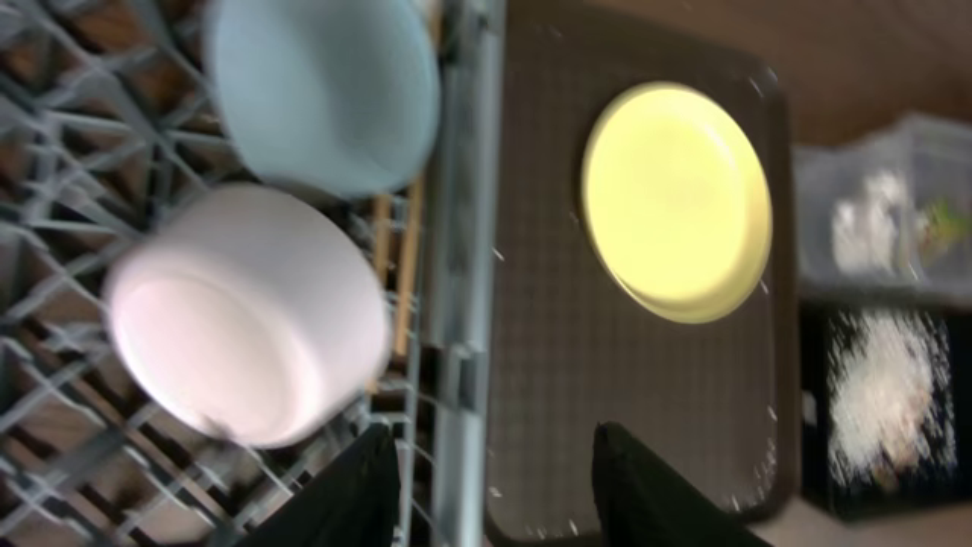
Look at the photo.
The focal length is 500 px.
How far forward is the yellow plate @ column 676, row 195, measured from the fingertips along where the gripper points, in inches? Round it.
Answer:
13 inches.
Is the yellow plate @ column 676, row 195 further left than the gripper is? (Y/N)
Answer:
N
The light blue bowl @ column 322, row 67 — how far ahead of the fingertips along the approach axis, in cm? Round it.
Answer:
Something like 14 centimeters.
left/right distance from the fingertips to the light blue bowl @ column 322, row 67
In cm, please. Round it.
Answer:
Should be 7 centimeters to the left.
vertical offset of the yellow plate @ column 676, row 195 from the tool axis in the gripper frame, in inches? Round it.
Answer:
Shift 2 inches down.
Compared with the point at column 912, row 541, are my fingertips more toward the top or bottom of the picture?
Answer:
The fingertips are nearer the top of the picture than the point at column 912, row 541.
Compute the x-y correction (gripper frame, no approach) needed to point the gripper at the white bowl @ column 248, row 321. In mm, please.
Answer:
Move the gripper 88 millimeters to the left and 23 millimeters down.
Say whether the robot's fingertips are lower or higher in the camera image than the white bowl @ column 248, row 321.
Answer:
In the camera image, the robot's fingertips appear lower than the white bowl @ column 248, row 321.
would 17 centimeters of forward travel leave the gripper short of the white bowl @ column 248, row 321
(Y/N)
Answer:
N
